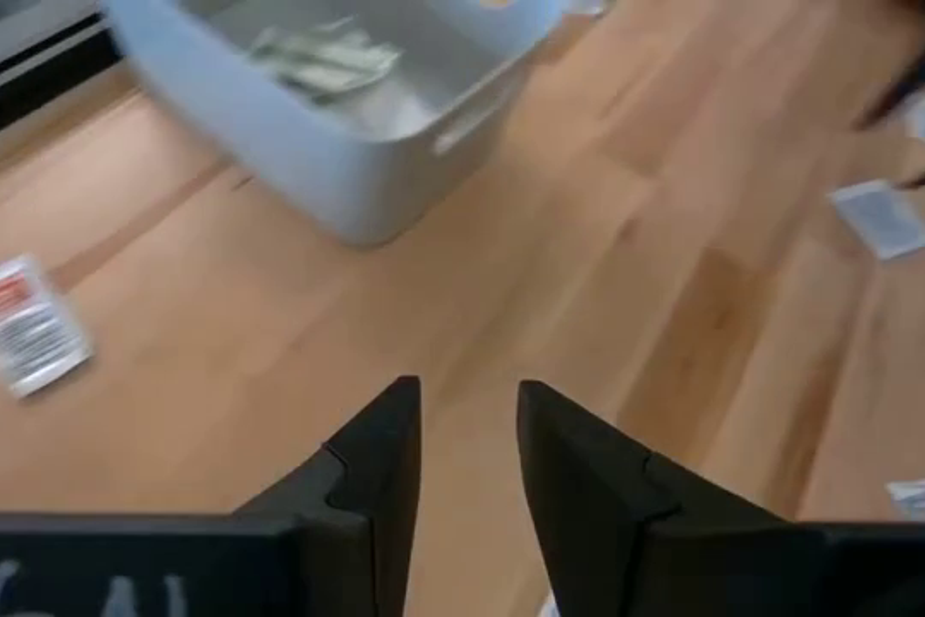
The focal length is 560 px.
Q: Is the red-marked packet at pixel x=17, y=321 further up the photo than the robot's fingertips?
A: yes
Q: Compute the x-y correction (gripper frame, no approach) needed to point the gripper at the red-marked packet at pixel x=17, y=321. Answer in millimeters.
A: 181 mm left, 25 mm down
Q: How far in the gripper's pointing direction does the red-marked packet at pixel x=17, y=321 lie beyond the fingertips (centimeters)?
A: 11.6 cm
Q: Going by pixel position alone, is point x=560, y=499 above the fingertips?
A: no
